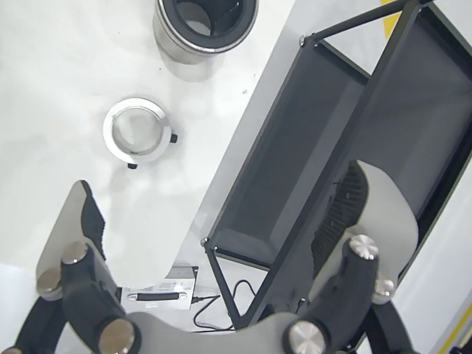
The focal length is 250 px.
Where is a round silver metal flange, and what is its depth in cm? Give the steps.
Position in the image: (140, 151)
Edges: (124, 99), (149, 162)
Size in pixels = √((149 - 124)² + (162 - 99)²) = 68 px
Physical size ≈ 5.0 cm
Distance from the camera = focal length · physical size / size in pixels = 250 · 5.0 / 68 = 18.4 cm
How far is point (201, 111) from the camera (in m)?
0.204
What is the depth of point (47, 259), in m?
0.082
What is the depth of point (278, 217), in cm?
91.4
